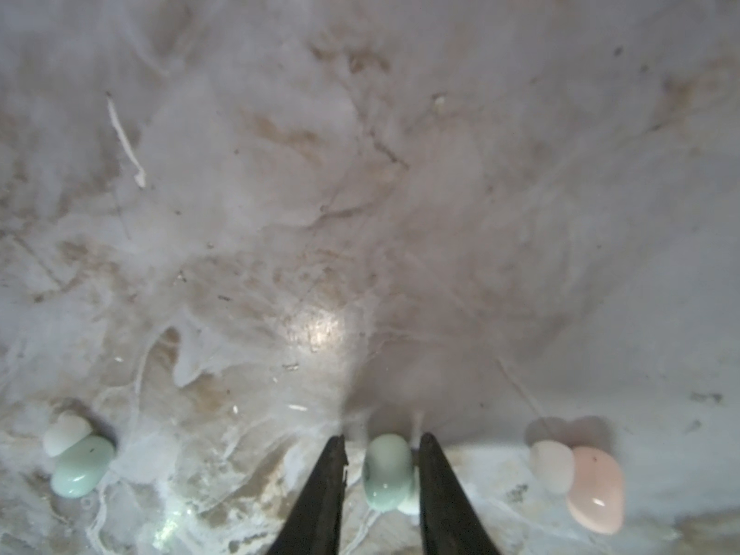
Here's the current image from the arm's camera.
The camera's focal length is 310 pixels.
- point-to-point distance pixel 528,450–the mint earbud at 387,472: 4cm.
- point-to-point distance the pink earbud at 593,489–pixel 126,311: 14cm.
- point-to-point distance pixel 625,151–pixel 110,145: 12cm.
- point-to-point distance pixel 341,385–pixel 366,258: 4cm.
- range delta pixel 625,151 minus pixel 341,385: -3cm.
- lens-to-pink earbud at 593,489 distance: 8cm.
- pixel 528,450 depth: 9cm.
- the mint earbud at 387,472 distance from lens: 9cm.
